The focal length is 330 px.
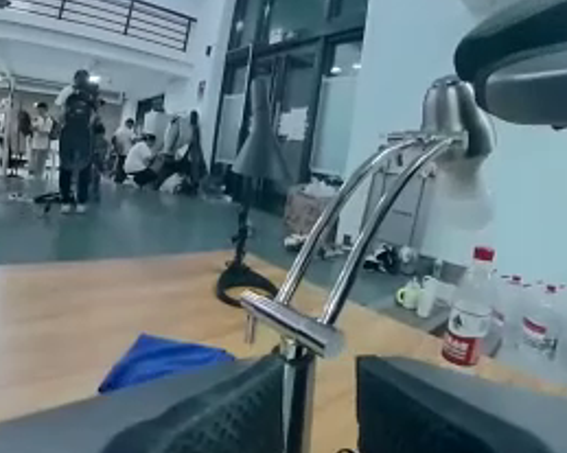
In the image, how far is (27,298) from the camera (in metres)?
0.563

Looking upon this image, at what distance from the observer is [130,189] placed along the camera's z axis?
4.908m

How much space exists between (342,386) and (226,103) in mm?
5447

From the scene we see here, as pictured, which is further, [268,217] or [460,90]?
[268,217]

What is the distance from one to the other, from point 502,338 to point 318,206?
2.143 meters

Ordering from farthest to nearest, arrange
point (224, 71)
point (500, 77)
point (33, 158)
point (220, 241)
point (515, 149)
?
point (224, 71) → point (33, 158) → point (220, 241) → point (515, 149) → point (500, 77)

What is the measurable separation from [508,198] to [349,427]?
8.272 feet

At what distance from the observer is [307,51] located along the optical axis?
13.296 ft

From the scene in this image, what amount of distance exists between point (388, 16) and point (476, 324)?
3349 millimetres

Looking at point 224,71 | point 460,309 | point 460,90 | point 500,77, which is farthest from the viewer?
point 224,71

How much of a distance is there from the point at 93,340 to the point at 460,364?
0.586 meters

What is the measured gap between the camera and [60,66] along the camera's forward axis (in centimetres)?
450.0

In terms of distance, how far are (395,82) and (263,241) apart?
201.5cm

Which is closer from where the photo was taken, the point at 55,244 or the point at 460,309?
the point at 460,309

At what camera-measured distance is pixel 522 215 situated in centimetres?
215.4

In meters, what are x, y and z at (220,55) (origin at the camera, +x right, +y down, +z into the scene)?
(-1.106, -2.825, 5.084)

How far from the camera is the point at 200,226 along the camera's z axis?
3527mm

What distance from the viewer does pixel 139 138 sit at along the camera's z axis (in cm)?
539.7

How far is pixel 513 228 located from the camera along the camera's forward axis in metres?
2.208

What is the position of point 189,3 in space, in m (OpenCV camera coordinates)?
(-1.788, -3.981, 5.163)

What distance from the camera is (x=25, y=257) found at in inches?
79.28

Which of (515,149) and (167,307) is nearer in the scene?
(167,307)

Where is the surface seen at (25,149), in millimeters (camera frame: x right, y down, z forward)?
(-3917, -1075, 4309)
